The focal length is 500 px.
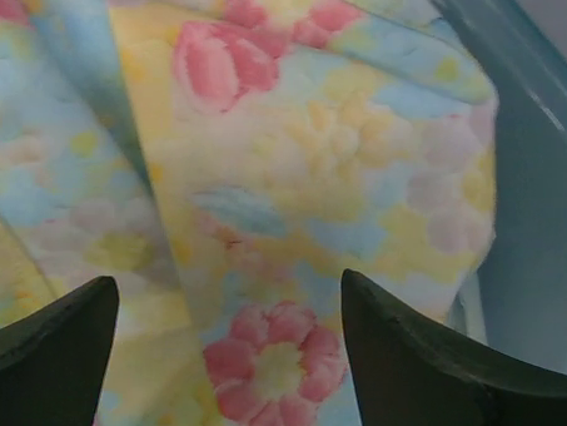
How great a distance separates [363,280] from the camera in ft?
0.447

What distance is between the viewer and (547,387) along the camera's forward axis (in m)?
0.067

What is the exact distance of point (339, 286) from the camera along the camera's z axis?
16.0 centimetres

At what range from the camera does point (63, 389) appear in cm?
10.2

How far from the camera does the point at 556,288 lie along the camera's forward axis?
18.7 cm

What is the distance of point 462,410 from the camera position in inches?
2.70

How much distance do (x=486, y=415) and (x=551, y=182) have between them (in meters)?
0.140

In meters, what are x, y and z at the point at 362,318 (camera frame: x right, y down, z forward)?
(0.020, 0.027, 0.126)

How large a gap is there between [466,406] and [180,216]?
0.304 ft

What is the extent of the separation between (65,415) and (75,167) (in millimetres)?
68

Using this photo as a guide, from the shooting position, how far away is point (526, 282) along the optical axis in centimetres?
19.5

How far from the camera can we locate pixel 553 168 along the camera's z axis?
17.6 centimetres

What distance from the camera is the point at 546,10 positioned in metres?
0.174

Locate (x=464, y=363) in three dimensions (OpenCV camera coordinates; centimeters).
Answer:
(2.9, 2.4, 8.2)

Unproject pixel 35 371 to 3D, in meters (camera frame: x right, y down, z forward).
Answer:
(-0.046, 0.030, 0.088)

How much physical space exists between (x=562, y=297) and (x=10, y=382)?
0.583 ft
